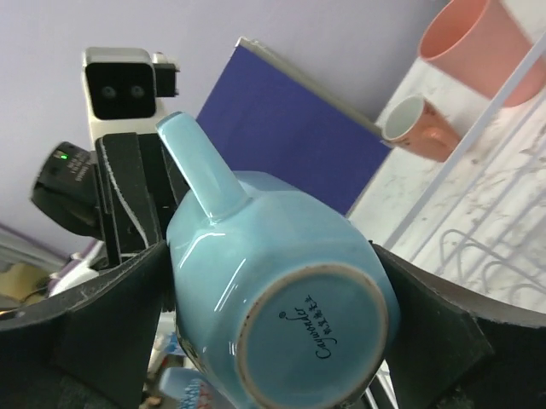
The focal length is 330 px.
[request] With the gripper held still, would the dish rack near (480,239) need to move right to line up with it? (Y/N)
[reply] N
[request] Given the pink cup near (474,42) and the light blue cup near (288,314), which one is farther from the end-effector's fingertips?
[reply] the pink cup
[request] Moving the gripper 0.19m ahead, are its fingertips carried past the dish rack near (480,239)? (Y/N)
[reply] Y
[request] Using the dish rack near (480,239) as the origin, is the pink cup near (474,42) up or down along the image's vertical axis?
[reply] up
